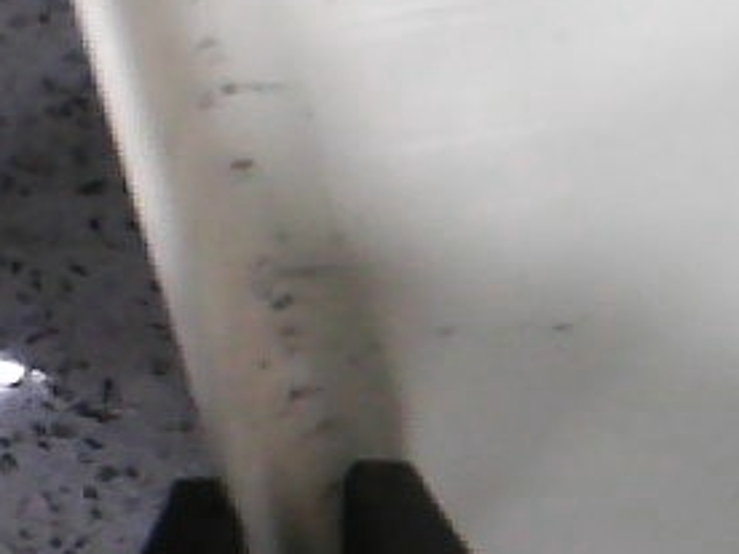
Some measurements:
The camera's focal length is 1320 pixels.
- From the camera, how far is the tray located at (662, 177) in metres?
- 0.134 m
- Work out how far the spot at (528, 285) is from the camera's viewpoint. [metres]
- 0.133 m
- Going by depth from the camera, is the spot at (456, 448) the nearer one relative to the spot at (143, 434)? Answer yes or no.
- yes
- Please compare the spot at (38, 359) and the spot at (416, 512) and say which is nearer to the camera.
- the spot at (416, 512)
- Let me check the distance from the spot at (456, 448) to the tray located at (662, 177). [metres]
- 0.034 m
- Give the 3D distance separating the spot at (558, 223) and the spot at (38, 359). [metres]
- 0.061 m
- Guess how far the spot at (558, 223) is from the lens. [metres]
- 0.133 m
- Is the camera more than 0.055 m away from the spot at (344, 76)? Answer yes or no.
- yes
